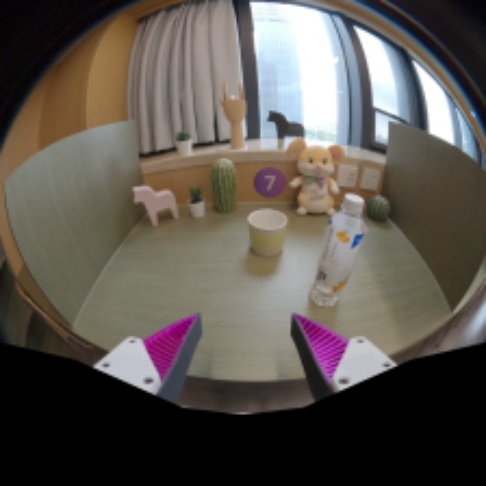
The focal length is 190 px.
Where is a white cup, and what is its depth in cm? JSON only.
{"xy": [261, 241], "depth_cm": 43.5}
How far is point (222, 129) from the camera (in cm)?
79.2
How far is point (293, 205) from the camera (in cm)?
68.5
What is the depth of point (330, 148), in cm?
50.9
